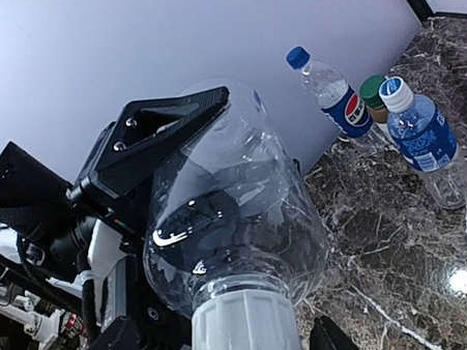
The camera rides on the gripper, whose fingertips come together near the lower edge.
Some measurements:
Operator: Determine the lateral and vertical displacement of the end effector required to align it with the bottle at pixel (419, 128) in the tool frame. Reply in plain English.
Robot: To line the gripper up with the bottle at pixel (419, 128) in its own frame, it should move 20.0 centimeters right and 2.8 centimeters down.
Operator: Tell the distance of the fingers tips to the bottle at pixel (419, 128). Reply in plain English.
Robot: Distance from the claw tips to the bottle at pixel (419, 128) is estimated at 31.6 centimeters.
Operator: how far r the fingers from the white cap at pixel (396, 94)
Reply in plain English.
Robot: The white cap at pixel (396, 94) lies roughly 30.2 centimeters from the fingertips.
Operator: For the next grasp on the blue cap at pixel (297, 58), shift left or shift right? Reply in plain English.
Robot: To reach the blue cap at pixel (297, 58), the hand has to go right.
